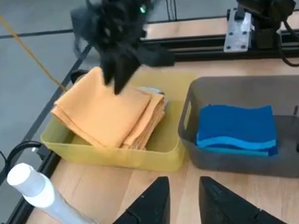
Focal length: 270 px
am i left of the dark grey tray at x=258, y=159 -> yes
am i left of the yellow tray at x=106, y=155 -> no
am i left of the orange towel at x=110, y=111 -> no
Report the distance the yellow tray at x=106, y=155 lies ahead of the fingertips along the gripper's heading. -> 31.1 cm from the fingertips.
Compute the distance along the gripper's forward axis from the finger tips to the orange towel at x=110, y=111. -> Around 36.5 cm to go.
